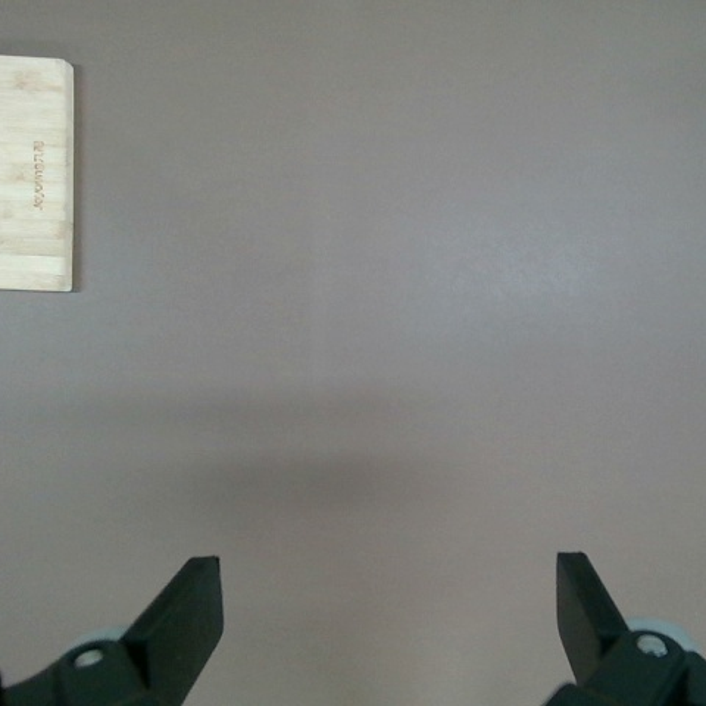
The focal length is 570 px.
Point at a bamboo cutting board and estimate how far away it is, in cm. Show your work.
Location: (13, 102)
Edges: (13, 58), (13, 289)
Span in the image = 289 − 58 = 231 px
Physical span ≈ 23.7 cm
Depth = focal length × physical span / span in the image = 570 × 23.7 / 231 = 58.5 cm
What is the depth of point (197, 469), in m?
0.63
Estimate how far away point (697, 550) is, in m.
0.64
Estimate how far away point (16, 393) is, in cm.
61.8
